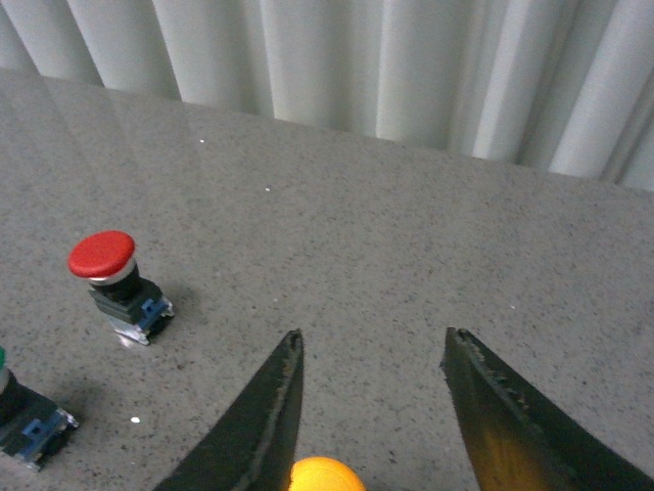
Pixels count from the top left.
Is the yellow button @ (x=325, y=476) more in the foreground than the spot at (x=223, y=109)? Yes
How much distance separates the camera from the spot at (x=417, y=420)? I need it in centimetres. 24.5 cm
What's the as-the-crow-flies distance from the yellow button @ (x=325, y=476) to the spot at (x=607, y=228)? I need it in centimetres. 34.6 cm
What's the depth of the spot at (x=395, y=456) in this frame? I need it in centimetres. 23.0 cm
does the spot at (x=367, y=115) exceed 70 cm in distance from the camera No
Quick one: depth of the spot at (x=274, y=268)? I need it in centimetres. 34.3 cm
